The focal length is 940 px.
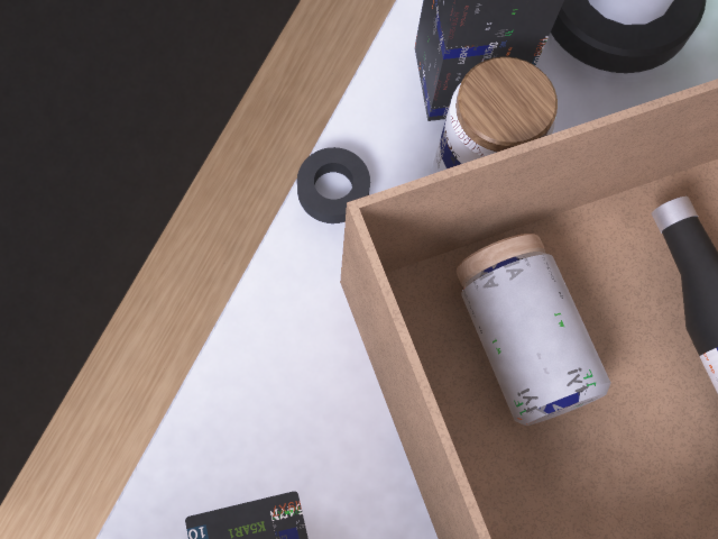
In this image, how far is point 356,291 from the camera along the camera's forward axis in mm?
680

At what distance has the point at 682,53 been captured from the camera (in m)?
0.83

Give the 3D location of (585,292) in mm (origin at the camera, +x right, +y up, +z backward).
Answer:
(180, -18, -755)

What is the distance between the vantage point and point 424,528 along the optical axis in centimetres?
69.6

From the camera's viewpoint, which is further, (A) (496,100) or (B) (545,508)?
(B) (545,508)

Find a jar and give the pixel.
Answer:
[531, 329]

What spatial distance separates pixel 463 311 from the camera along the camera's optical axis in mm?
746

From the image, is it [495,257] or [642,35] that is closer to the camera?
[495,257]

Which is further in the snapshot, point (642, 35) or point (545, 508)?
point (642, 35)

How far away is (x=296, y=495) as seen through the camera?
27.48 inches

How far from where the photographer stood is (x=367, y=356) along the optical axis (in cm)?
73.4

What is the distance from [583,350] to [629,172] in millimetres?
158

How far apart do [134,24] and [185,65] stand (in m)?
0.22

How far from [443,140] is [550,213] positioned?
12.9cm

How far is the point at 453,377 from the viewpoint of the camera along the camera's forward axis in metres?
0.73

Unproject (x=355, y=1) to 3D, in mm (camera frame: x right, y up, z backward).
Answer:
(-7, 495, -1734)

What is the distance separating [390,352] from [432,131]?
250 mm

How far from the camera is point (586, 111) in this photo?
0.81 meters
